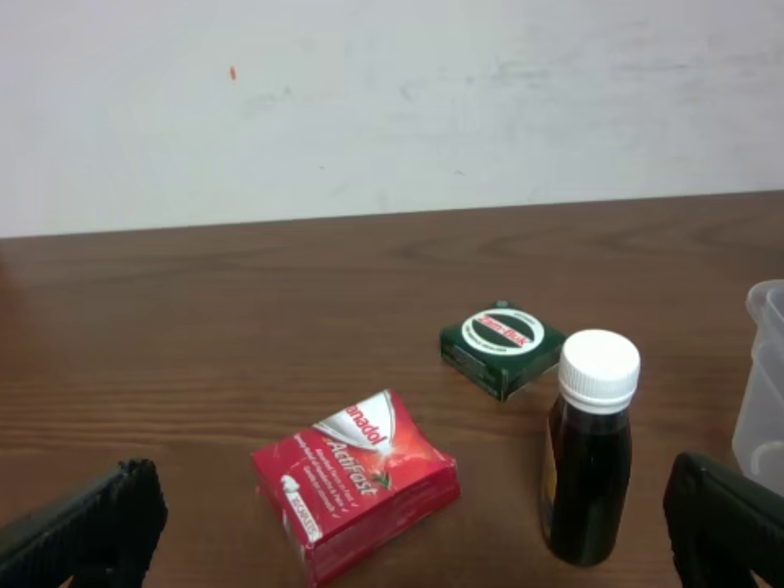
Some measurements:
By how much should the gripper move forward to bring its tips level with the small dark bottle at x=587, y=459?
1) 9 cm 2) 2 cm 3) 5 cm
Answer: 1
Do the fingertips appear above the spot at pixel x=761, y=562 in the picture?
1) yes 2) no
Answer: 1
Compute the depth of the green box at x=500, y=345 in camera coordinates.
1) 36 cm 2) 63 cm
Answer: 1
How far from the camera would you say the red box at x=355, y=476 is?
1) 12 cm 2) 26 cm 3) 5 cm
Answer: 2
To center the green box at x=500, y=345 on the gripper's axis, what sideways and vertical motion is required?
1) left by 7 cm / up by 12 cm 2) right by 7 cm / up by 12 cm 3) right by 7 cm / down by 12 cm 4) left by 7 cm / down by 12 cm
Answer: 3
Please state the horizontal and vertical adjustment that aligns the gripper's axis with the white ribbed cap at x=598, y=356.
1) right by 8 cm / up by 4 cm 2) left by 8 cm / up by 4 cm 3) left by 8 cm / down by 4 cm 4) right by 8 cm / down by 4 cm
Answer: 4
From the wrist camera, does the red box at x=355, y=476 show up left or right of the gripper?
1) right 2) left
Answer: 2
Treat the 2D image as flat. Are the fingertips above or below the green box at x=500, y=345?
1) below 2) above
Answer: 1
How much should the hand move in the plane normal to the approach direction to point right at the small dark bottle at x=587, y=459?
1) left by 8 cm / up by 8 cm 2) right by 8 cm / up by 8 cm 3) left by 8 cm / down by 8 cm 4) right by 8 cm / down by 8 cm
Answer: 4
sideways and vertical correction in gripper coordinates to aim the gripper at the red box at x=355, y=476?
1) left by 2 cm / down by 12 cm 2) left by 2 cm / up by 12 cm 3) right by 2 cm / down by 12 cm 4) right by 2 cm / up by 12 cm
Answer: 1
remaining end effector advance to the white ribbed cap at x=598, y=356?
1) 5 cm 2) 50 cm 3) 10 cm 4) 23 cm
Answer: 3
